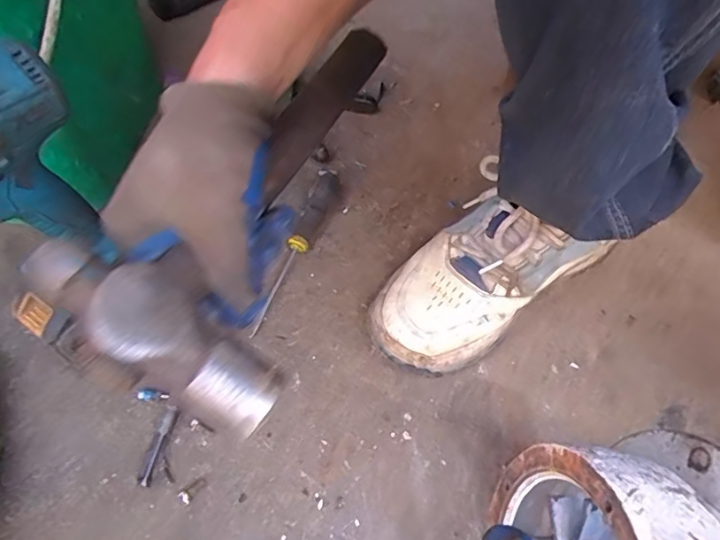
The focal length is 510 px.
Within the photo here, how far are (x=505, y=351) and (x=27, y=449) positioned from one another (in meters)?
0.404

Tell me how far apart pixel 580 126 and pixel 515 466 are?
204 mm

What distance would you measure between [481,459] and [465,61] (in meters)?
0.525

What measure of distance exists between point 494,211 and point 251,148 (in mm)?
238

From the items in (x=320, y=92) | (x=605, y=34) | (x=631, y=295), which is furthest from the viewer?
(x=631, y=295)

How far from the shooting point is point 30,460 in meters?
0.406

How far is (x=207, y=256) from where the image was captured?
0.254 m

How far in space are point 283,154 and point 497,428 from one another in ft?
0.899

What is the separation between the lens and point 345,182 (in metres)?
0.559

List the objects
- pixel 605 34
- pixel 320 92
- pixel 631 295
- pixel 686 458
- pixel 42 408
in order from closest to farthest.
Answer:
pixel 605 34
pixel 686 458
pixel 320 92
pixel 42 408
pixel 631 295

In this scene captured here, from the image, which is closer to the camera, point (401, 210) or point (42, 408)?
point (42, 408)

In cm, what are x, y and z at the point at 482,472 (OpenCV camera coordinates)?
(9.5, 15.6, 39.7)

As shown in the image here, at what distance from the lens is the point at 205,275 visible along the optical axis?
0.260 m

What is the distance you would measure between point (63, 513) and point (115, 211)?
267mm

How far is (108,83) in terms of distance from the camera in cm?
52.8

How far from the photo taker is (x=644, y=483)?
0.248 m

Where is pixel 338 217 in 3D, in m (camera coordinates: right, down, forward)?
(-0.023, -0.055, 0.539)

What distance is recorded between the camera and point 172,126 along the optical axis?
0.829ft

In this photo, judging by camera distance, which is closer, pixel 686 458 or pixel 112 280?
pixel 112 280

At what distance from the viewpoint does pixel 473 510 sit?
384mm

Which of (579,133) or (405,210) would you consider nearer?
(579,133)

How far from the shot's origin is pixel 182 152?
0.249 meters

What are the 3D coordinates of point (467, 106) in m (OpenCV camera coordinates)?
(0.136, -0.206, 0.647)
